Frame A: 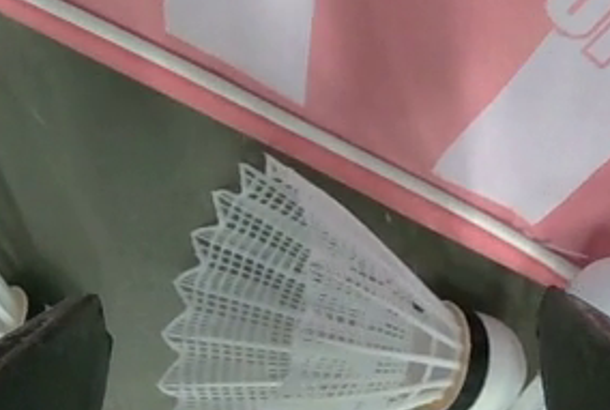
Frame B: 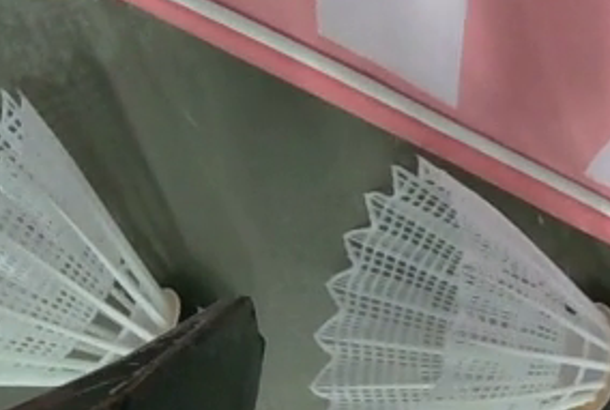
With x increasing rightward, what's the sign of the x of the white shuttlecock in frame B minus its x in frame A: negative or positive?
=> Positive
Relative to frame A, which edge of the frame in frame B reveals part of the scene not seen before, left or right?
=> Left
